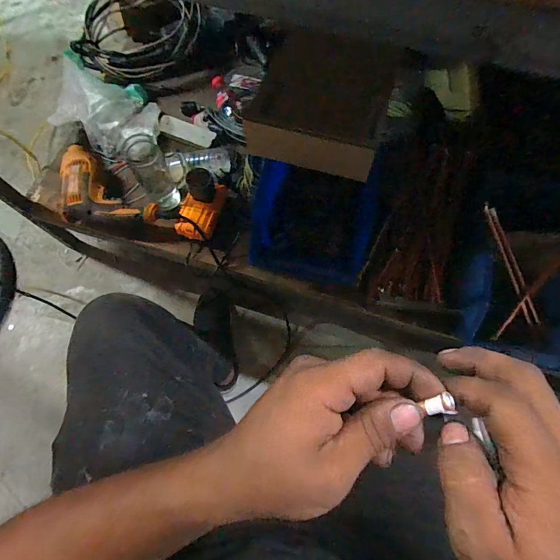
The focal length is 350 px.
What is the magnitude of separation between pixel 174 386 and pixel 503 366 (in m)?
0.34

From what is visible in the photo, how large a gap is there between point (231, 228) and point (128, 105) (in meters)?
0.41

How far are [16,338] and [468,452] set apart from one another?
3.412 ft

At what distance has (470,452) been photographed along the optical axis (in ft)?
0.59

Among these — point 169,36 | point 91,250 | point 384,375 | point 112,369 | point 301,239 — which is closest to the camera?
point 384,375

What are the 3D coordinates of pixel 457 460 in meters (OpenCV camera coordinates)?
(0.089, 0.090, 0.175)

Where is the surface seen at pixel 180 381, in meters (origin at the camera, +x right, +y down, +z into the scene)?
(-0.121, 0.122, 0.426)

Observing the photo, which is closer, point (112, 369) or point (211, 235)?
point (112, 369)

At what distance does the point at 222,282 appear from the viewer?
901mm

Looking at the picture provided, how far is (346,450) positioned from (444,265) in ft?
1.90

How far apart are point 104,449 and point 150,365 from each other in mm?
95

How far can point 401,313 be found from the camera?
691mm

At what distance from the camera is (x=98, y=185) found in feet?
2.43

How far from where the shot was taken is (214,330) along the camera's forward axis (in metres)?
0.92

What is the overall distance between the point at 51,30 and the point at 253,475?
1.70m

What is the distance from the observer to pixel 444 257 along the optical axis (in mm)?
671

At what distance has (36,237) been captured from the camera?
3.346 ft

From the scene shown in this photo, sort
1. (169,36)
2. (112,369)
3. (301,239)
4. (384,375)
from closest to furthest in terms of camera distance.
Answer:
(384,375), (112,369), (301,239), (169,36)

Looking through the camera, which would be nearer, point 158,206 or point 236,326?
point 158,206

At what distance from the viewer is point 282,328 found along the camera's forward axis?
2.947 feet

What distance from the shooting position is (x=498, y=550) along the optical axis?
0.16m

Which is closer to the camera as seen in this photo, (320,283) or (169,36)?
(320,283)

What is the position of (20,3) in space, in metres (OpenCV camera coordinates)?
(-0.920, -0.980, 1.248)
